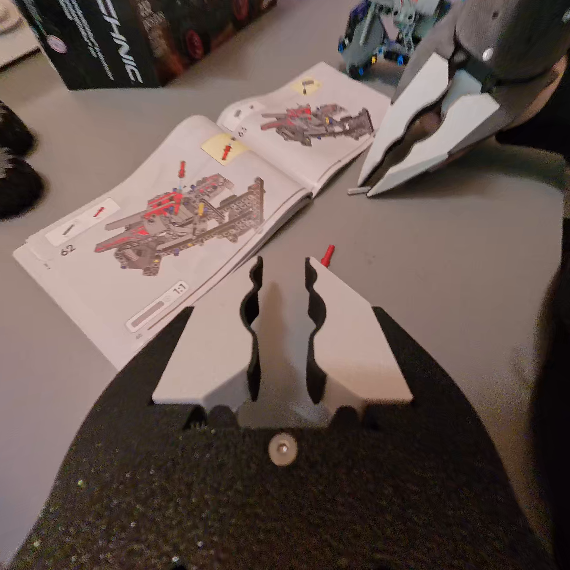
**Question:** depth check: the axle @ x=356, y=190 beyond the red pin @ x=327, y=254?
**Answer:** Yep

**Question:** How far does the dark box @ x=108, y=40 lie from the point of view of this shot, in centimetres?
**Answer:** 22.1

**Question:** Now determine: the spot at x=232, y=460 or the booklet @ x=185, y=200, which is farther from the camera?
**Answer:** booklet @ x=185, y=200

